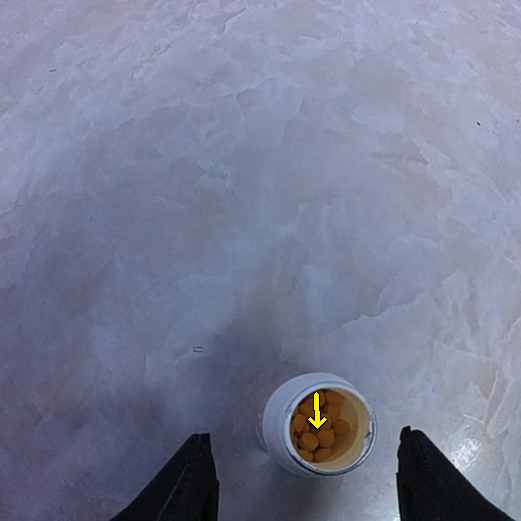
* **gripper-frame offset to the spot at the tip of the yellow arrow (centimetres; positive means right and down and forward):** (+0.2, -1.5, -0.3)
